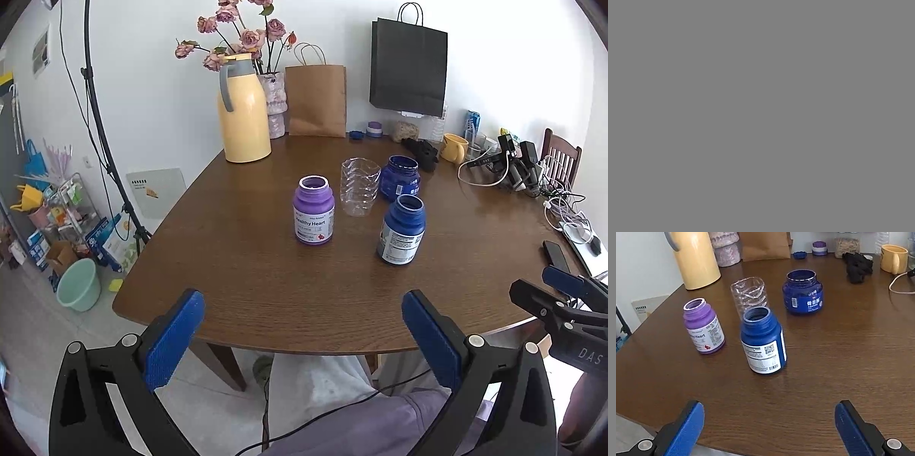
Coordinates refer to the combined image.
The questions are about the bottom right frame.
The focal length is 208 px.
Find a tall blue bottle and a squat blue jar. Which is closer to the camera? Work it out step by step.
Tall blue bottle: pixel (763, 342), depth ≈ 29.1 cm
Squat blue jar: pixel (802, 293), depth ≈ 40.7 cm
Compare the depths: 29.1 < 40.7
Answer: tall blue bottle
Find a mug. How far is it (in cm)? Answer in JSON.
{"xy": [894, 257], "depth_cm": 50.8}
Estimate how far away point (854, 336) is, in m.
0.369
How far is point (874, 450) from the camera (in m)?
0.067
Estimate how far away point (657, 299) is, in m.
1.176
